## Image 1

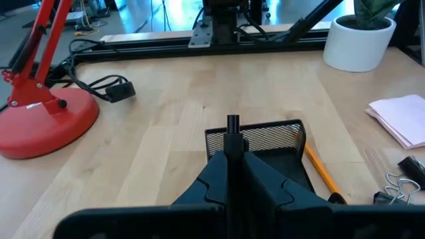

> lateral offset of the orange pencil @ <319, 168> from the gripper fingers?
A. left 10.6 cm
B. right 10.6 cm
B.
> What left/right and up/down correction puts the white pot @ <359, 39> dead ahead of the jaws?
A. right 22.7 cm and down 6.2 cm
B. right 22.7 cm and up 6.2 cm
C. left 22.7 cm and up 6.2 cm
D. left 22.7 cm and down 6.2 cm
B.
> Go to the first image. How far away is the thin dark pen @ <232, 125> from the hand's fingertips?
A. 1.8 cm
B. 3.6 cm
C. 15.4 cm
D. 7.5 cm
A.
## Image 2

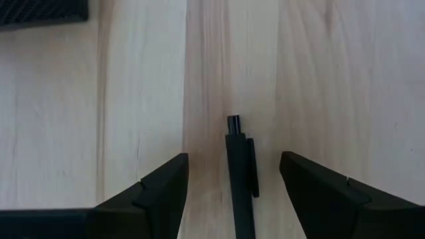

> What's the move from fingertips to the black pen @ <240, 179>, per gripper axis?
right 0.3 cm, down 0.9 cm and back 0.4 cm
